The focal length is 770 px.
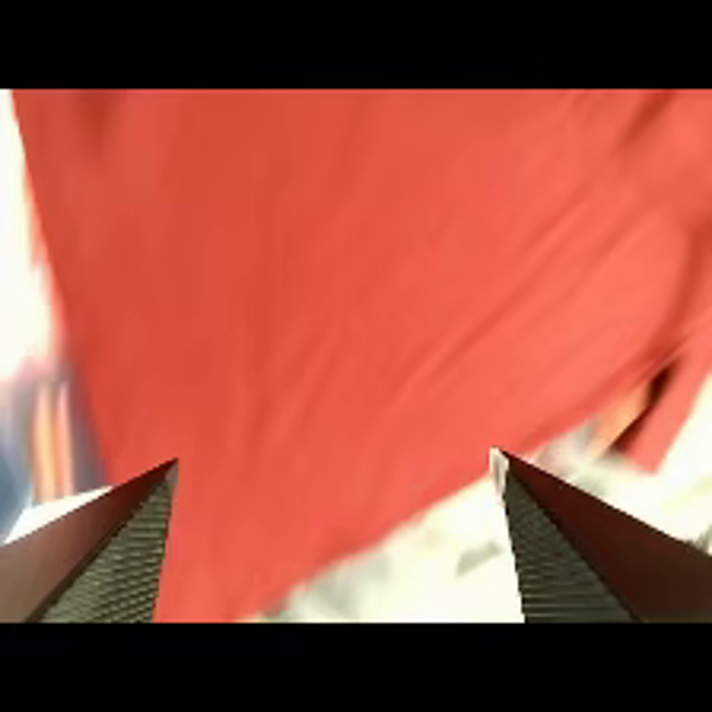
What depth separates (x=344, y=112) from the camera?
29.2cm

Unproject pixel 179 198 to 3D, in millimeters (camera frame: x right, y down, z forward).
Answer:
(-52, -58, 262)

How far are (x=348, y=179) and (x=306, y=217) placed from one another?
0.078 feet

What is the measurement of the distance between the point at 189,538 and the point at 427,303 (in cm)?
15.8

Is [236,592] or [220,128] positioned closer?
[220,128]

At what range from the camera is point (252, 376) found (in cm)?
32.1

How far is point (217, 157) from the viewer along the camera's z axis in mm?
265

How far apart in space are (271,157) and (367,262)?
0.07 metres

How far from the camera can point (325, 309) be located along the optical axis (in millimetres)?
331

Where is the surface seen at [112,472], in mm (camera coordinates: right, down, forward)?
(-85, 40, 296)

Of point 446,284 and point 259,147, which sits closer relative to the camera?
point 259,147

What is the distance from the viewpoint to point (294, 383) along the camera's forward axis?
1.110 ft

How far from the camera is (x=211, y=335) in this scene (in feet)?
0.97

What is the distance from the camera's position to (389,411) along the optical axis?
39.2 cm

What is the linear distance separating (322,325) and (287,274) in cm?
3.5

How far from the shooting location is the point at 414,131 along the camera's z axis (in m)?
0.32

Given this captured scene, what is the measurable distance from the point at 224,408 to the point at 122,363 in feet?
0.18

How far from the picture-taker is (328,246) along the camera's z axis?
0.32m

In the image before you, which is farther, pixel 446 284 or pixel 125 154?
pixel 446 284

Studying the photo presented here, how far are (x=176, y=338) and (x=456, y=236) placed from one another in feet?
0.49

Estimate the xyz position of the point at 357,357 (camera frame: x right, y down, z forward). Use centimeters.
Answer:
(1.2, -0.5, 35.8)
